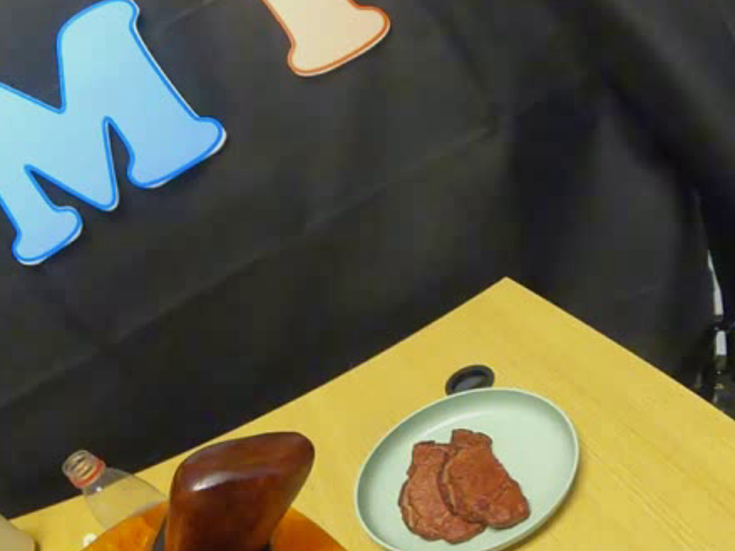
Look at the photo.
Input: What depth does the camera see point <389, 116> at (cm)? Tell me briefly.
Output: The distance from the camera to point <389, 116> is 74.6 centimetres.
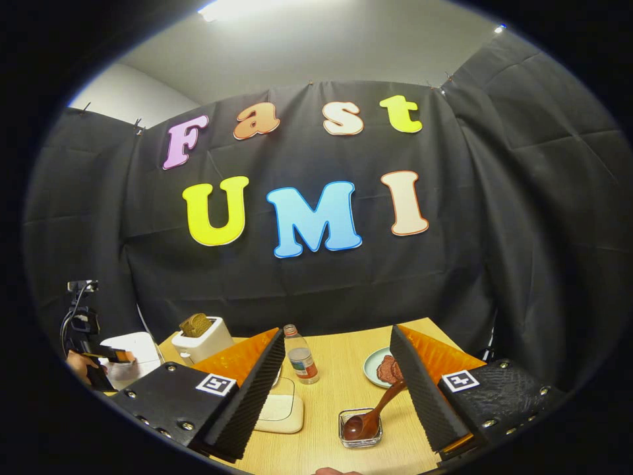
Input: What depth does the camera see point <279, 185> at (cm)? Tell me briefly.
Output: The distance from the camera to point <279, 185> is 87.9 centimetres.
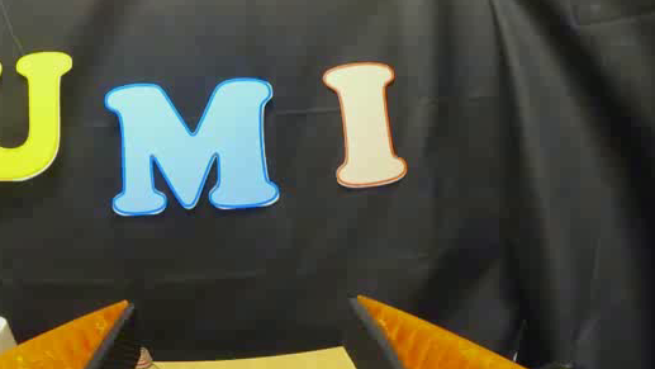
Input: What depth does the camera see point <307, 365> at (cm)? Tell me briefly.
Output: The distance from the camera to point <307, 365> is 74.5 centimetres.
